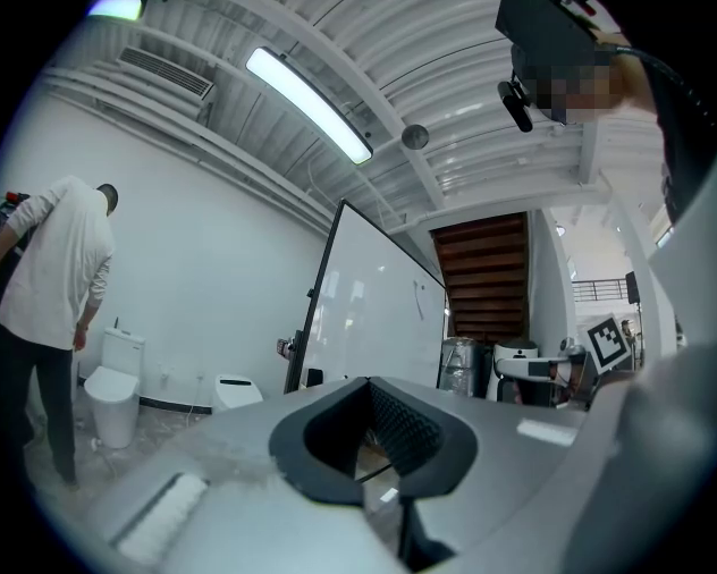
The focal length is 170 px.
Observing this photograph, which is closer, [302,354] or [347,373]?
[302,354]

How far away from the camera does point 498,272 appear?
201.3 cm

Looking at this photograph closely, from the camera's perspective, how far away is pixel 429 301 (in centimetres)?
116.7

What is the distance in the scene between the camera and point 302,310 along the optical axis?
6.963ft

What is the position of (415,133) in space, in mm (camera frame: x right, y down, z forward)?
(397, -1076, 924)

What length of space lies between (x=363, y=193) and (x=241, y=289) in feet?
6.087

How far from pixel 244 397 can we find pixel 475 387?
256.7cm

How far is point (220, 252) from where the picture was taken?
5.069 ft

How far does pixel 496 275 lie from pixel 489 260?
0.271m

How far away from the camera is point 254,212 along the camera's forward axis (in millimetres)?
1844

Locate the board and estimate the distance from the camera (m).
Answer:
(376,313), 0.774 m

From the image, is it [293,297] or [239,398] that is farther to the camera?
[293,297]

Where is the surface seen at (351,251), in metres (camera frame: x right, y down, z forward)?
(-0.031, -0.150, 0.706)

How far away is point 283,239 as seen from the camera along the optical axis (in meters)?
2.077

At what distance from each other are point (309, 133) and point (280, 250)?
1370 millimetres

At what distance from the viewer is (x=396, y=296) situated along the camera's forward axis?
0.894 m

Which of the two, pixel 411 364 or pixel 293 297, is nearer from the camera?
pixel 411 364

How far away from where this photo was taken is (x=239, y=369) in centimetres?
149.0
